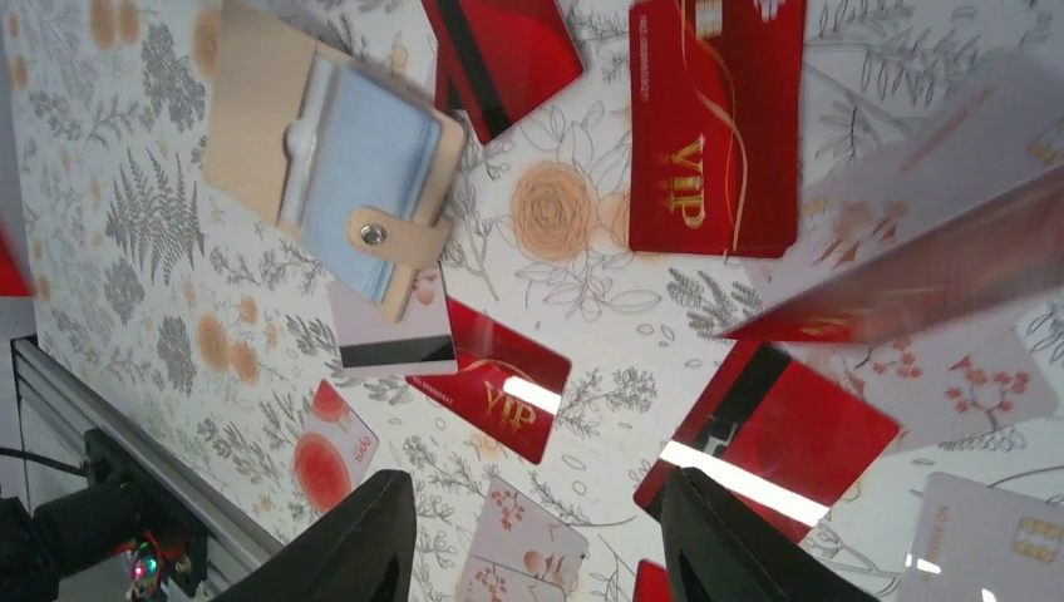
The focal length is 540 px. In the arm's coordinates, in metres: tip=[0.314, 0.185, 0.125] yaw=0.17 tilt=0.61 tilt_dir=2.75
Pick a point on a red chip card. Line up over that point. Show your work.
Red chip card: pixel (781, 435)
Where the gripper would land: (714, 363)
Offset right in the image ≈ 0.023 m
Offset up in the image ≈ -0.022 m
Image right, in the arm's axes = (cos(yaw), sin(yaw)) = (cos(0.17), sin(0.17)) = (0.986, 0.169)
Image up, in the arm's axes = (-sin(yaw), cos(yaw)) = (-0.169, 0.986)
Move = offset right · image right + offset up · image up = 0.023 · (0.986, 0.169) + (-0.022) · (-0.169, 0.986) = (0.026, -0.018) m
New position = tip + move = (0.314, 0.185) + (0.026, -0.018) = (0.340, 0.167) m
Distance to move = √(0.026² + (-0.018)²) = 0.032 m
Lined up before moving (within 0.02 m)? 0.032 ≥ 0.02, so no
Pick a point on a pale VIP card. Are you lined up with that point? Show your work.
Pale VIP card: pixel (984, 557)
Where the gripper would land: (714, 363)
Offset right in the image ≈ 0.079 m
Offset up in the image ≈ -0.049 m
Image right, in the arm's axes = (cos(yaw), sin(yaw)) = (cos(0.17), sin(0.17)) = (0.986, 0.169)
Image up, in the arm's axes = (-sin(yaw), cos(yaw)) = (-0.169, 0.986)
Move = offset right · image right + offset up · image up = 0.079 · (0.986, 0.169) + (-0.049) · (-0.169, 0.986) = (0.086, -0.035) m
New position = tip + move = (0.314, 0.185) + (0.086, -0.035) = (0.400, 0.150) m
Distance to move = √(0.086² + (-0.035)²) = 0.093 m
Lined up (within 0.02 m)? 0.093 ≥ 0.02, so no
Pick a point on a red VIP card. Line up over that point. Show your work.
Red VIP card: pixel (503, 389)
Where the gripper would land: (714, 363)
Offset right in the image ≈ -0.092 m
Offset up in the image ≈ -0.023 m
Image right, in the arm's axes = (cos(yaw), sin(yaw)) = (cos(0.17), sin(0.17)) = (0.986, 0.169)
Image up, in the arm's axes = (-sin(yaw), cos(yaw)) = (-0.169, 0.986)
Move = offset right · image right + offset up · image up = -0.092 · (0.986, 0.169) + (-0.023) · (-0.169, 0.986) = (-0.087, -0.038) m
New position = tip + move = (0.314, 0.185) + (-0.087, -0.038) = (0.227, 0.147) m
Distance to move = √((-0.087)² + (-0.038)²) = 0.095 m
Lined up before moving (within 0.02 m)? 0.095 ≥ 0.02, so no
